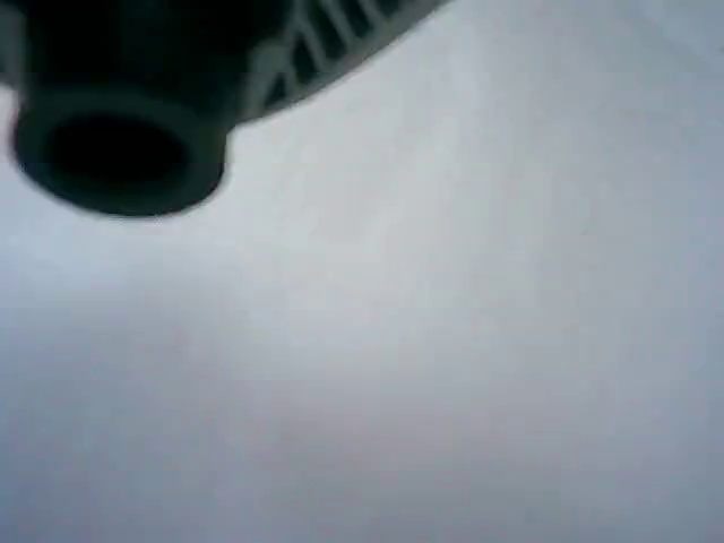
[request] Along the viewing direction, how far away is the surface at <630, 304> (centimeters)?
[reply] About 17 centimeters.
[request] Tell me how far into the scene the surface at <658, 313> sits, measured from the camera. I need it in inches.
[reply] About 7 inches.
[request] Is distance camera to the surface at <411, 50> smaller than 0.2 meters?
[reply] Yes.
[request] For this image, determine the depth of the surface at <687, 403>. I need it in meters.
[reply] About 0.19 meters.
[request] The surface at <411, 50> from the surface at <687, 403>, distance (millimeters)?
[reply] About 157 millimeters.
